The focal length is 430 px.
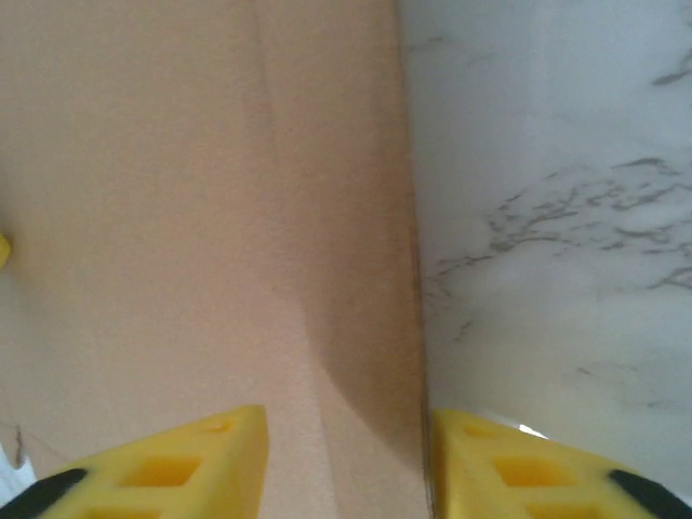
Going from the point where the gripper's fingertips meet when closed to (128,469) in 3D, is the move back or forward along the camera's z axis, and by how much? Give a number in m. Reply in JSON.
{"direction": "back", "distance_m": 0.029}

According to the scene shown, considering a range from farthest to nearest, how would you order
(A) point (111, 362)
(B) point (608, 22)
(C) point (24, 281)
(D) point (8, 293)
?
(D) point (8, 293) → (C) point (24, 281) → (A) point (111, 362) → (B) point (608, 22)

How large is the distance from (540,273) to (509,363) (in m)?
0.022

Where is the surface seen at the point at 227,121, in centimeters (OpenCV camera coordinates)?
(-3.3, -4.0, 11.9)

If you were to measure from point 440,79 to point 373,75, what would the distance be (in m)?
0.014

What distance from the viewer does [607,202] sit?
0.074 meters

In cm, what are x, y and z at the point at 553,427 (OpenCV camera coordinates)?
(4.5, 3.5, 9.1)

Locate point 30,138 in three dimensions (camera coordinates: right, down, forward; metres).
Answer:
(-0.150, -0.059, 0.200)

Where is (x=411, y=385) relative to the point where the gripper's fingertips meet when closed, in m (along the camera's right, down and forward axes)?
(0.016, -0.005, 0.013)

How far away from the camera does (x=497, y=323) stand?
9.2cm

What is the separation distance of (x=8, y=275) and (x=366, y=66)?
29.8 cm

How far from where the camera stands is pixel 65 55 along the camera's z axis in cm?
16.0

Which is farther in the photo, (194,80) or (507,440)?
(194,80)

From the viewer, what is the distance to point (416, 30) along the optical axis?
3.35 inches

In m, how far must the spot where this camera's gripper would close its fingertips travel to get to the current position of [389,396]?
0.021

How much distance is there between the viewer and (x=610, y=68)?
69 millimetres

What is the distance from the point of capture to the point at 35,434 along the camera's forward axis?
1.139 feet

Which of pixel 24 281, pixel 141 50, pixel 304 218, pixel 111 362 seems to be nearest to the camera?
pixel 304 218

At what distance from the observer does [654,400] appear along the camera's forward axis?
0.078 meters

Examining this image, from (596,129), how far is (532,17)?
22 millimetres

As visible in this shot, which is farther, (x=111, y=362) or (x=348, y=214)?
(x=111, y=362)

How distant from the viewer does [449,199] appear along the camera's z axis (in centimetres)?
9.1

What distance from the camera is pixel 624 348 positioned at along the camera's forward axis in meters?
0.079

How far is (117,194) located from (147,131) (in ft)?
0.119

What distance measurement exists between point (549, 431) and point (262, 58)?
0.362 ft

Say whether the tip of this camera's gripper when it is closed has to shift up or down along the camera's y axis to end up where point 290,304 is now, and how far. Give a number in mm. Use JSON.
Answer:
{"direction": "up", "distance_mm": 24}
